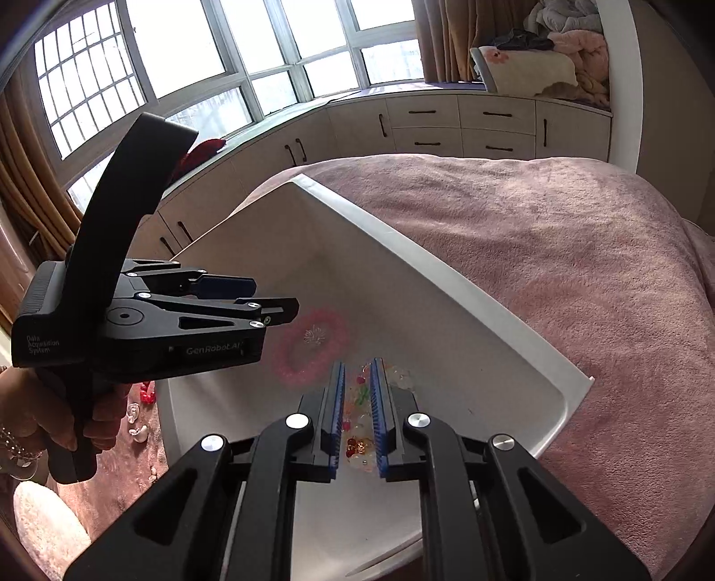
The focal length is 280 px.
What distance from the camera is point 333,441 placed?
0.239 ft

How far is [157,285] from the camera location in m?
0.143

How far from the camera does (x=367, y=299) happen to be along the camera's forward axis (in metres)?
0.242

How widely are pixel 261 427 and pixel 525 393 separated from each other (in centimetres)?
19.9

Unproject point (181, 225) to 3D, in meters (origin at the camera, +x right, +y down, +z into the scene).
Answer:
(-0.616, -0.254, 0.795)

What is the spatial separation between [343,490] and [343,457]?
0.083ft

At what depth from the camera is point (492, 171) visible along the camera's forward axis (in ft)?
1.085

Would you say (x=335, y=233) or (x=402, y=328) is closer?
(x=402, y=328)

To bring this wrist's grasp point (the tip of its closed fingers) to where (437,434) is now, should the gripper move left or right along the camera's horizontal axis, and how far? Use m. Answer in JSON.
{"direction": "right", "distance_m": 0.022}

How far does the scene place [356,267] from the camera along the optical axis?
0.224 m

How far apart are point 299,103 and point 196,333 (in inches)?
89.59

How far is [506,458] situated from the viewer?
0.187 ft

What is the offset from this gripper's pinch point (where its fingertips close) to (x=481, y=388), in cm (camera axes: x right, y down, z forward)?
(7.0, 1.5, 1.1)

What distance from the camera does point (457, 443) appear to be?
6.7cm

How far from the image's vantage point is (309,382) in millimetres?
220

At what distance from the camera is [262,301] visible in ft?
0.528

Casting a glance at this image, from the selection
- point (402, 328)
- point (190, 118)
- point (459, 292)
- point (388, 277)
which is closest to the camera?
point (459, 292)

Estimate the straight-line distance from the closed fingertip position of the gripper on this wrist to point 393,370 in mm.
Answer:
85

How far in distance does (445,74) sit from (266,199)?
1.627 m

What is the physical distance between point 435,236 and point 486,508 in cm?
25.9

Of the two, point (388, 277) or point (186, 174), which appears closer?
point (388, 277)

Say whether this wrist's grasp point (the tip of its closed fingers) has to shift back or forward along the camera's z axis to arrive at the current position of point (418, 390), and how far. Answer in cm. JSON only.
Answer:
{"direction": "forward", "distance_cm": 6.1}

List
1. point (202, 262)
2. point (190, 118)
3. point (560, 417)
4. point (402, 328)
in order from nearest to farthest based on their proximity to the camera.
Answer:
point (560, 417) → point (402, 328) → point (202, 262) → point (190, 118)

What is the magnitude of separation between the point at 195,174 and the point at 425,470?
3.480ft

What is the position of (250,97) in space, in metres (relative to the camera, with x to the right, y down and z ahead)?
(-0.744, -1.382, 1.416)

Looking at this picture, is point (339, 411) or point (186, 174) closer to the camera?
point (339, 411)

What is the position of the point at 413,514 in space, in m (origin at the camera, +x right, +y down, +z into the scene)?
(0.037, 0.144, 0.137)
